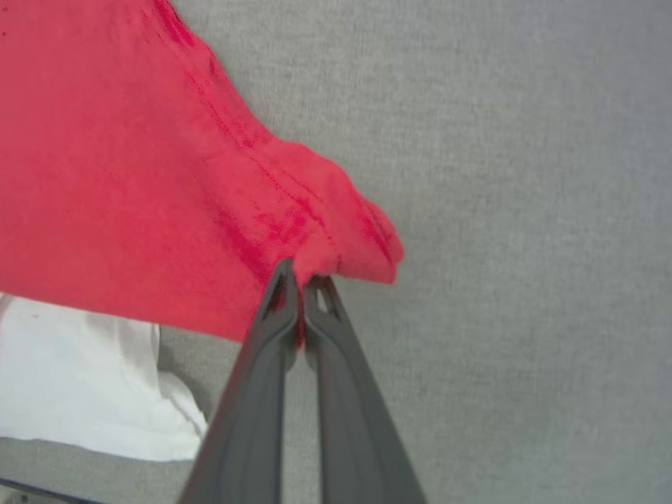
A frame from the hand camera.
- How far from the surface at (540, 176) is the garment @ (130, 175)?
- 196 millimeters
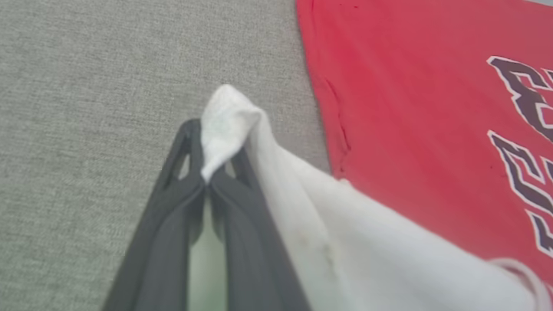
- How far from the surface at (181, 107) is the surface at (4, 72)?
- 84 millimeters
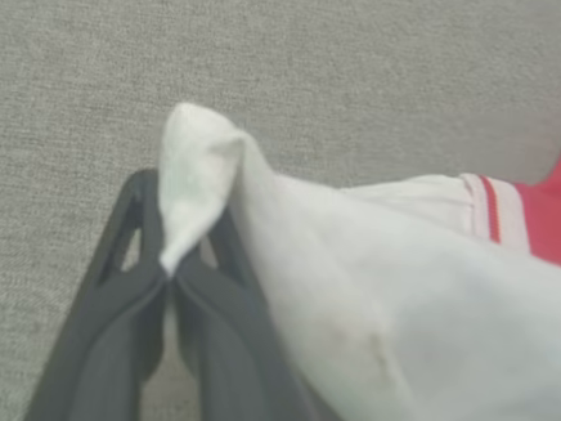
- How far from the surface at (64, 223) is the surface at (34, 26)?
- 95 millimeters
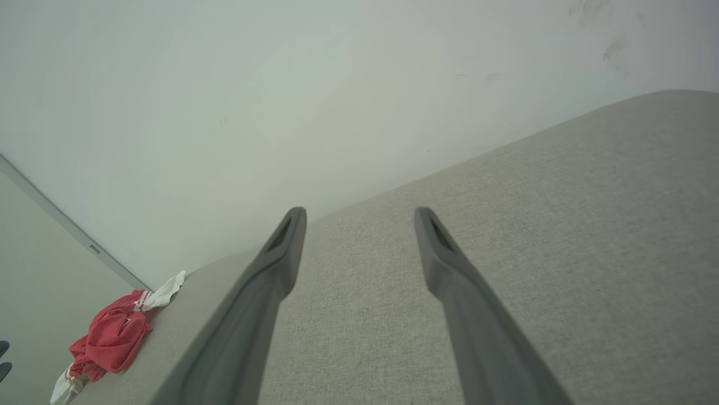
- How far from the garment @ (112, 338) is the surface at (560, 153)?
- 696 millimeters
